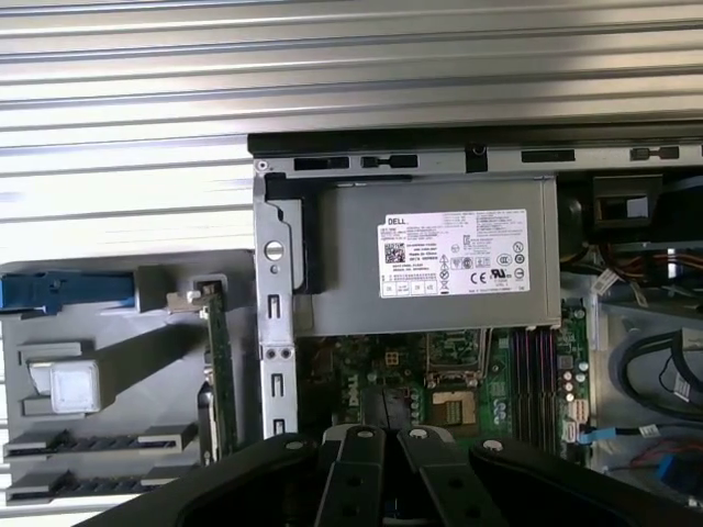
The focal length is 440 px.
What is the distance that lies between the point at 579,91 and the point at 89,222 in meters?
0.442

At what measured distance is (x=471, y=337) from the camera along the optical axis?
366 mm

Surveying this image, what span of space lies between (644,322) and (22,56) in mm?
587

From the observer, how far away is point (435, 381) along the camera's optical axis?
36.3 centimetres

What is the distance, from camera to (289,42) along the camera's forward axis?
1.228ft

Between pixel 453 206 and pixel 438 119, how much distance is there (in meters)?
0.183

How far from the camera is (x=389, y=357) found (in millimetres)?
355

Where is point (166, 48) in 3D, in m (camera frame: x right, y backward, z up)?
(-0.162, -0.374, 0.191)

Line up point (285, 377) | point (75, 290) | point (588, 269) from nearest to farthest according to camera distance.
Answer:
point (285, 377), point (75, 290), point (588, 269)

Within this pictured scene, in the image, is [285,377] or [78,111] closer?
[285,377]

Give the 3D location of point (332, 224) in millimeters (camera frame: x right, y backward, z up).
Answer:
(-10, -221, 22)

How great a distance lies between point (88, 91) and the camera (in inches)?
14.77

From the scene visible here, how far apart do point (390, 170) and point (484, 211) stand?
0.054 metres

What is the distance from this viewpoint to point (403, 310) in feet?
0.731

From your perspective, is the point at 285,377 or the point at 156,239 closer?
the point at 285,377

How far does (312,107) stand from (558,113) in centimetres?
21.4

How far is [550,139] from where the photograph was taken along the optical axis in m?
0.212

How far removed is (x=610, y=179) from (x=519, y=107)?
0.179 meters

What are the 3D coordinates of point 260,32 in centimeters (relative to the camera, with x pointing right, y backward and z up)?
(-7.9, -37.4, 20.5)

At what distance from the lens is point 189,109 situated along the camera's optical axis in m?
0.376

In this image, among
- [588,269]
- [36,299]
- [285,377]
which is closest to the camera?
[285,377]

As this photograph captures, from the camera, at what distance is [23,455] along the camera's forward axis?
1.148ft

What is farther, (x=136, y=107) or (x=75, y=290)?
(x=136, y=107)
